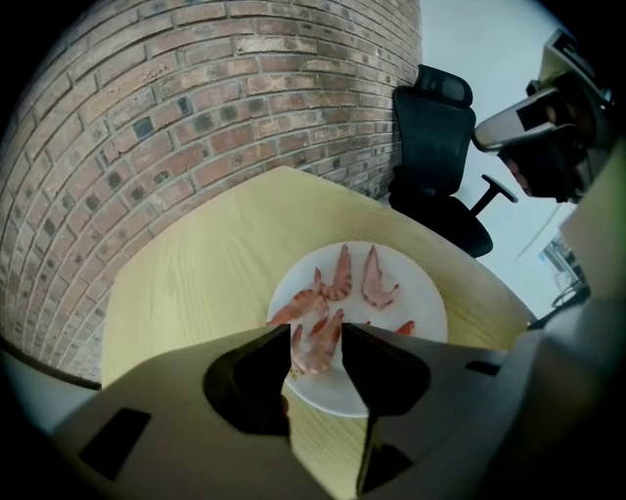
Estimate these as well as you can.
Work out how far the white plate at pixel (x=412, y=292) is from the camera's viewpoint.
4.7 inches
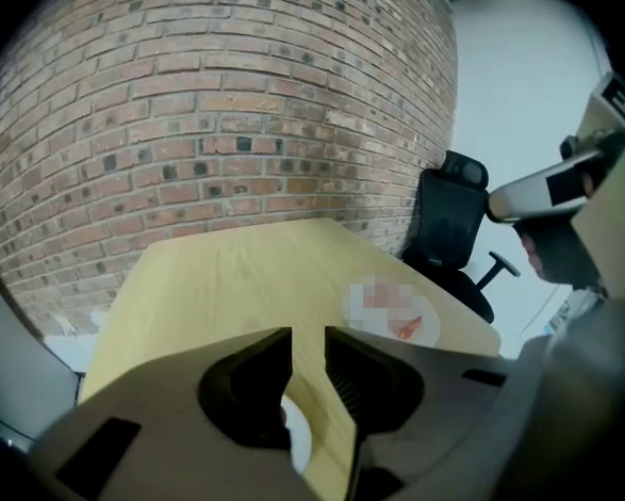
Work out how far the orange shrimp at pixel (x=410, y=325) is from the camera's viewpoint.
8.0 inches
